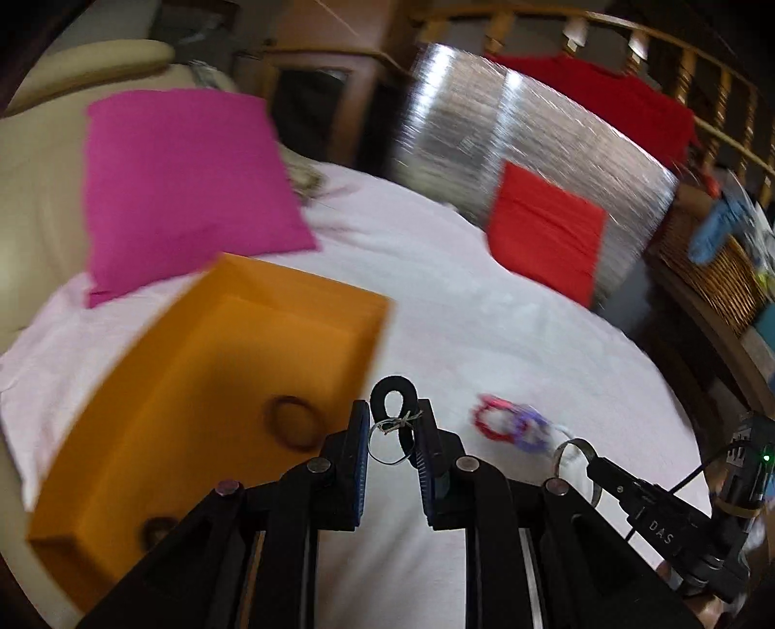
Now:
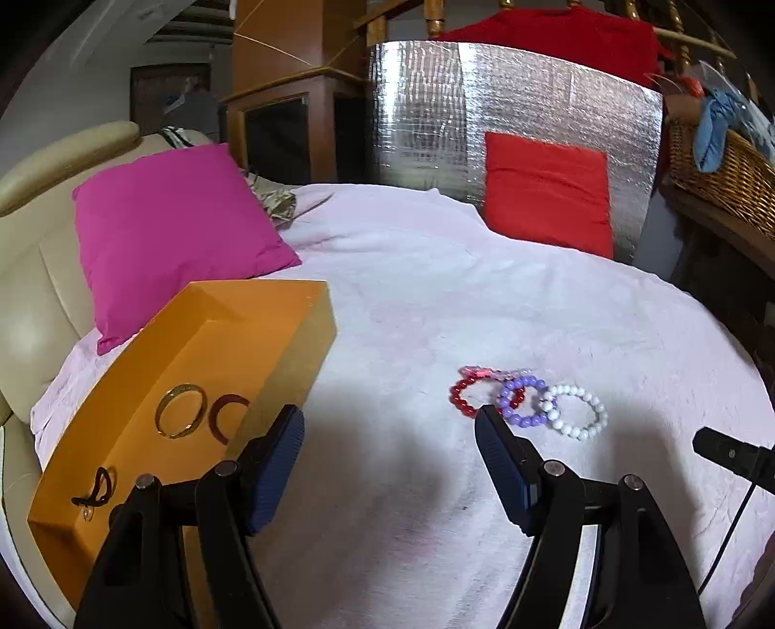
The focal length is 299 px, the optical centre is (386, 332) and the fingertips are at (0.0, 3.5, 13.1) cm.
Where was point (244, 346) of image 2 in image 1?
[280, 338]
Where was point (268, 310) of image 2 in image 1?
[310, 306]
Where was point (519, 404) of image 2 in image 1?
[525, 432]
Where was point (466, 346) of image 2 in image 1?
[484, 376]
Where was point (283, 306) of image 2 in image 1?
[330, 307]
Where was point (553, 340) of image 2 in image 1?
[548, 382]
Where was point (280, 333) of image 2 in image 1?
[328, 334]
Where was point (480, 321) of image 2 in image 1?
[493, 353]
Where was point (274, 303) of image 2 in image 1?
[324, 303]
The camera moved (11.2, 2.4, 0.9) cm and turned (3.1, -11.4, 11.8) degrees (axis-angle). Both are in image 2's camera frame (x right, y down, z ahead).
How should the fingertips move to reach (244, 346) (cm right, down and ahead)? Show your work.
In image 1: (280, 338)
Lens distortion: too large to triangulate
Estimated depth ≈ 30.4 cm
Right of the camera ≈ -15.7 cm
Down from the camera ≈ 1.5 cm
Offset = (right, down, depth) - fingertips = (-15.7, 1.5, 30.4) - (0.0, 3.5, 13.1) = (-15.7, -2.0, 17.3) cm
Between the fingers? no
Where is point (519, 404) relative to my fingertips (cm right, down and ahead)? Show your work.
In image 1: (525, 432)
Lens distortion: too large to triangulate
Estimated depth ≈ 24.4 cm
Right of the camera ≈ 11.9 cm
Down from the camera ≈ 6.5 cm
Offset = (right, down, depth) - fingertips = (11.9, 6.5, 24.4) - (0.0, 3.5, 13.1) = (11.9, 3.0, 11.3) cm
Between the fingers? no
